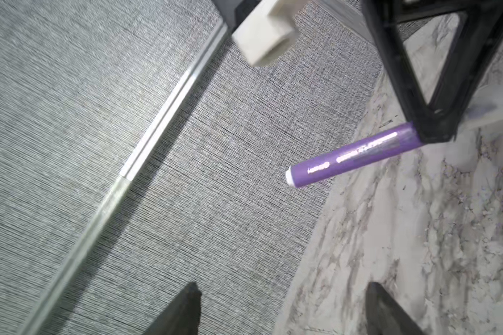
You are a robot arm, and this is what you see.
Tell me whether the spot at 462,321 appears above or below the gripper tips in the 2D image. The spot at 462,321 appears below the gripper tips in the 2D image.
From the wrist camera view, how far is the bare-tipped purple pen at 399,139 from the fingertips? About 10.0 cm from the bare-tipped purple pen at 399,139.
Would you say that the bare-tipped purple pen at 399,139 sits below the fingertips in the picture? No.
